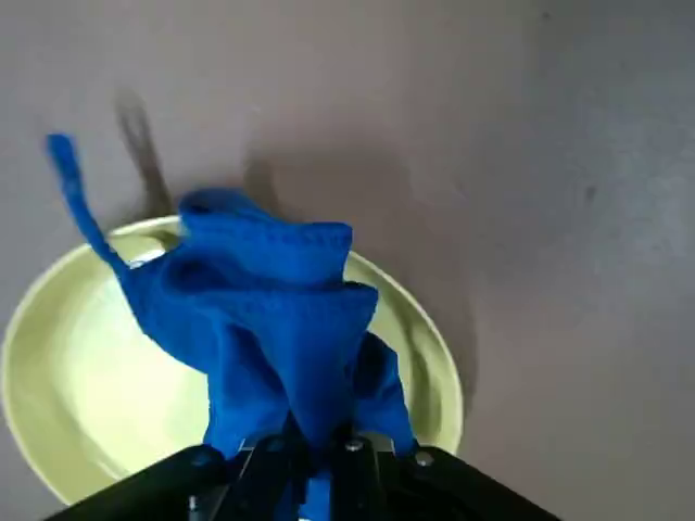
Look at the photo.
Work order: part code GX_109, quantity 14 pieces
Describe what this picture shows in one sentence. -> A black gripper holds a crumpled blue cloth with a loop or strap over a pale yellow plate on a plain greyish surface.
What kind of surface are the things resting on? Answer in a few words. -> A plain, smooth greyish surface
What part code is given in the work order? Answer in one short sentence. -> The part code is GX_109.
depth from camera for the blue cloth seen at [281, 315]
[inches] -> 4.6
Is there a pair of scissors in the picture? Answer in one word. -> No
